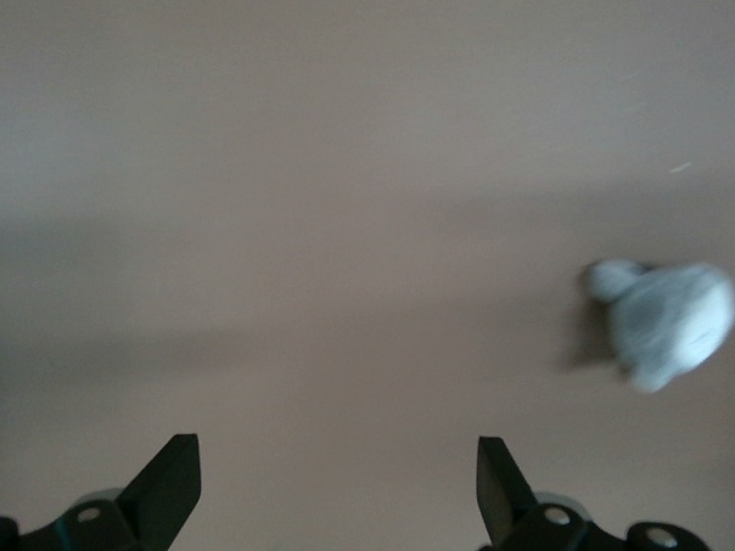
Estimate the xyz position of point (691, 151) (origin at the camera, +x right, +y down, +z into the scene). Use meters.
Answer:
(0.269, -0.103, 0.389)

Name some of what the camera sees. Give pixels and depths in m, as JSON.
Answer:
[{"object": "grey plush toy", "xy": [671, 322], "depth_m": 0.352}]

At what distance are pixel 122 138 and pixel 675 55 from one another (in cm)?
42.2

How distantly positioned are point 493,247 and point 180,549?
36.5cm

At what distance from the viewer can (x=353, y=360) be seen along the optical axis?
0.38m

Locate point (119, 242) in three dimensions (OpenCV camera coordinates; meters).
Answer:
(-0.178, -0.024, 0.338)

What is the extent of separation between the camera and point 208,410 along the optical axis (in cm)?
37.3

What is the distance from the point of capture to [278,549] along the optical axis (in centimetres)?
40.7

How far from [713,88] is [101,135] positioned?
1.539 feet

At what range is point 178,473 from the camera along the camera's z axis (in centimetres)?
13.4

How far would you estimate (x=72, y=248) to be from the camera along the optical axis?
335mm

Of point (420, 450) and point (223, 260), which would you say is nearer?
point (223, 260)

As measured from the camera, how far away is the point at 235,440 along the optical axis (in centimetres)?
38.1

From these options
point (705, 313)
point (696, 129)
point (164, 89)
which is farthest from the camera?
point (696, 129)

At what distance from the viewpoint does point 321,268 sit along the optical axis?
364 mm

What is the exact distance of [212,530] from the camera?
0.39 m

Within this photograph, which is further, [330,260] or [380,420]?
[380,420]

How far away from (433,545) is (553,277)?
268mm
